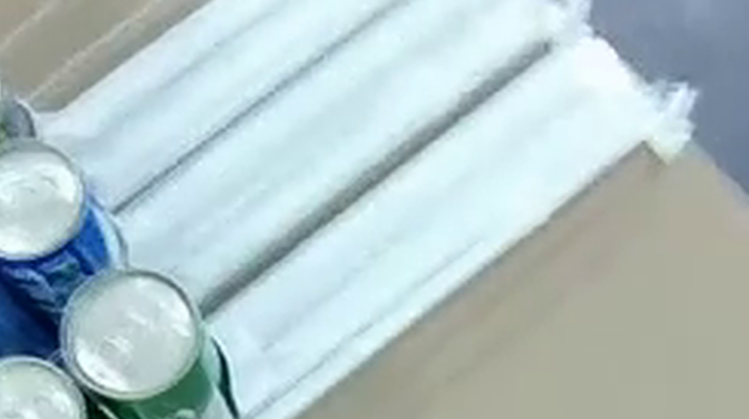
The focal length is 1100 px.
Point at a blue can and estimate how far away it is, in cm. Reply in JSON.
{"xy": [38, 227], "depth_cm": 42.6}
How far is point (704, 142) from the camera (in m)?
1.483
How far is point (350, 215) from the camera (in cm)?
55.5
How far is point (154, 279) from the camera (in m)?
0.416
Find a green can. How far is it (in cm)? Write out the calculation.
Location: (142, 350)
Edge pixels: (104, 407), (199, 312)
Size in the image = √((199 − 104)² + (407 − 312)²) = 134 px
Physical size ≈ 5.1 cm
Depth = focal length × physical size / size in the image = 1100 × 5.1 / 134 = 41.9 cm
